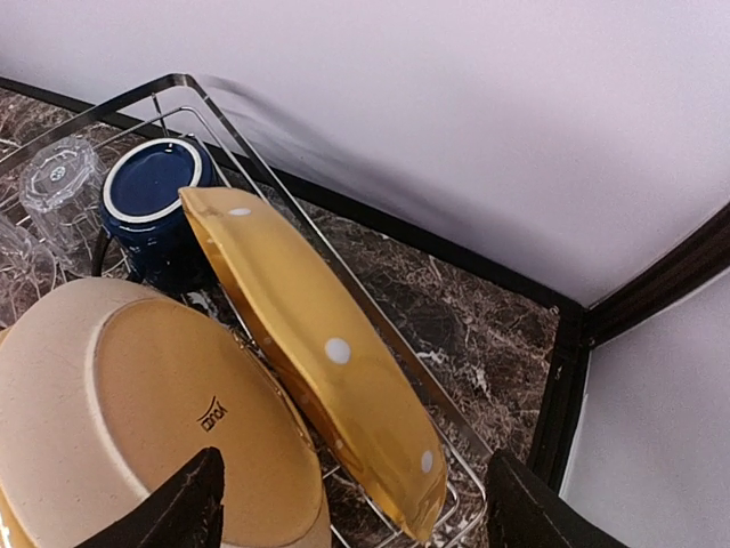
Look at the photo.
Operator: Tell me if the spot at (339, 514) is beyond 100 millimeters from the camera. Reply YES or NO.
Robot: YES
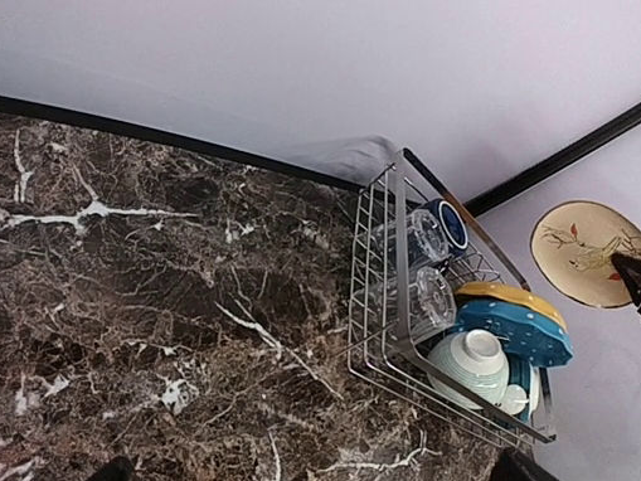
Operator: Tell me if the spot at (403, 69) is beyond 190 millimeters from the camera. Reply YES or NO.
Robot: YES
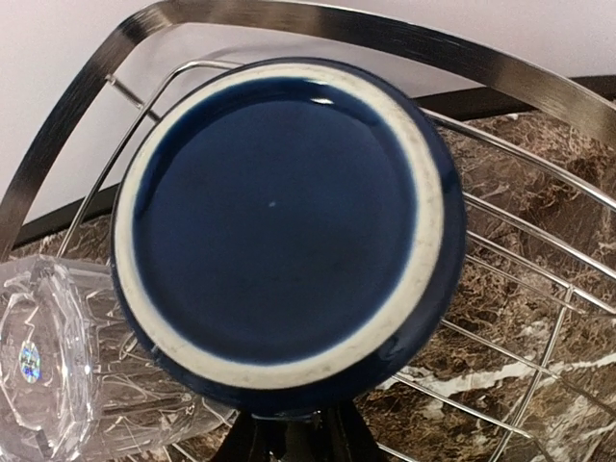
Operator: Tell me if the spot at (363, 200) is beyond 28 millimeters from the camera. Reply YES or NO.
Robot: YES
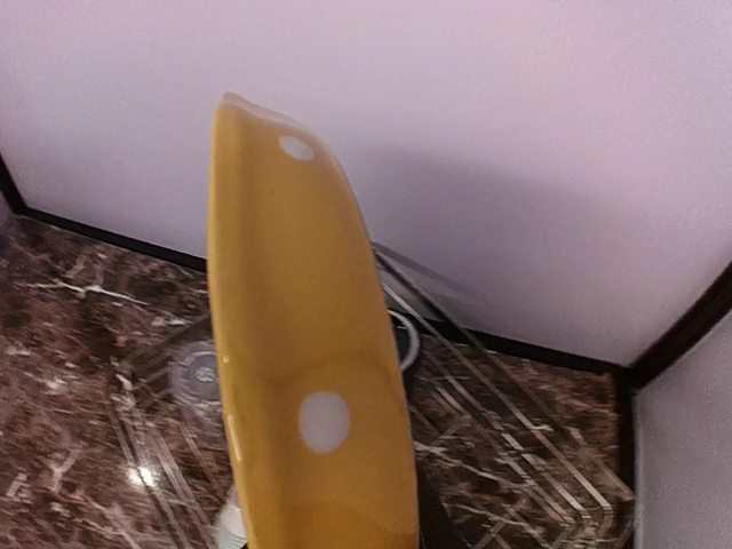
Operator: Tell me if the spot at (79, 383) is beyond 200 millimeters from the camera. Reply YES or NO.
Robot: YES
